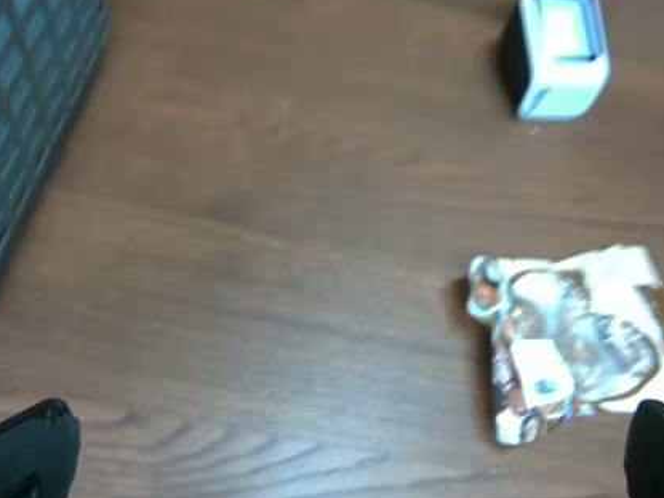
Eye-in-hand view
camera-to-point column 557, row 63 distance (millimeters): 528
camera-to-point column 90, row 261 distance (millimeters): 405
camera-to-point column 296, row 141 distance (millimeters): 498
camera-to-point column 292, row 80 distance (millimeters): 535
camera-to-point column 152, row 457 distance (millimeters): 350
